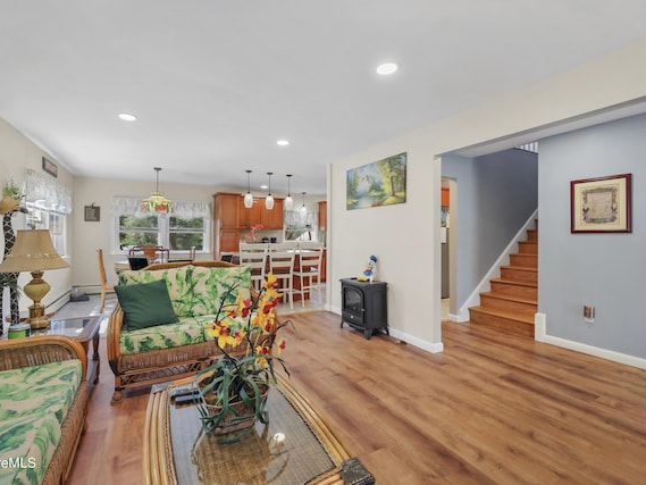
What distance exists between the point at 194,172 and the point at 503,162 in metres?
5.14

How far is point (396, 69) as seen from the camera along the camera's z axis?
2.34m

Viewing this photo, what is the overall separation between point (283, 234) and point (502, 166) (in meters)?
5.11

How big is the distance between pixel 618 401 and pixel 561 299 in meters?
1.45

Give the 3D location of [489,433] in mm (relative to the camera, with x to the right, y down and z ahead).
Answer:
(1019, 1168, 2044)

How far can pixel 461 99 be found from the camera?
9.30 ft

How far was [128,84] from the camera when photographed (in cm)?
249

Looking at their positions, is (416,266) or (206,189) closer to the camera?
(416,266)

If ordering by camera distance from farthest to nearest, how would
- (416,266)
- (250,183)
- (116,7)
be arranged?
1. (250,183)
2. (416,266)
3. (116,7)

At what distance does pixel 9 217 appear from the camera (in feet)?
9.84

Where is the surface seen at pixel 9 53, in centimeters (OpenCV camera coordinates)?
(-204, -122, 207)

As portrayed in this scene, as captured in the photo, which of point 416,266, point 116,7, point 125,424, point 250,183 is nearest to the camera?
point 116,7

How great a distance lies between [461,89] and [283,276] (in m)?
3.64

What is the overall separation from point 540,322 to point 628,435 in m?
1.93

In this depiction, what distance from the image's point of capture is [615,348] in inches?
129

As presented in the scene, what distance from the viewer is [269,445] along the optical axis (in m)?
1.26

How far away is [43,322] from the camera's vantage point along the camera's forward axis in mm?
2380

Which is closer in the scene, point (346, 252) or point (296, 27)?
point (296, 27)

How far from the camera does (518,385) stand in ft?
8.83

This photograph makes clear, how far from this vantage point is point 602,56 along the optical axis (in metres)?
2.16

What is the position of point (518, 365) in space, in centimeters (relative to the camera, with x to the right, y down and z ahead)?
(181, 114, 311)

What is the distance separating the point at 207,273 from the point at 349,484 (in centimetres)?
247

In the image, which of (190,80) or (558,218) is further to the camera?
(558,218)
